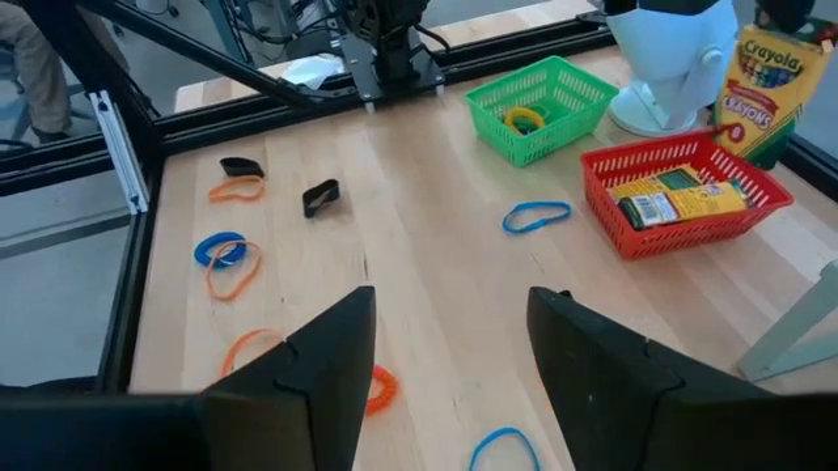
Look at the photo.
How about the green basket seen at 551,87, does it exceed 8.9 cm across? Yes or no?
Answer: Yes.
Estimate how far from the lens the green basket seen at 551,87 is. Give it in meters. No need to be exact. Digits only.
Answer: 0.58
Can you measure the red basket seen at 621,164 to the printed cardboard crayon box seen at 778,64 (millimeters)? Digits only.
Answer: 148
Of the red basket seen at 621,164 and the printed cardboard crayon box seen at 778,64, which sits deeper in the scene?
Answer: red basket
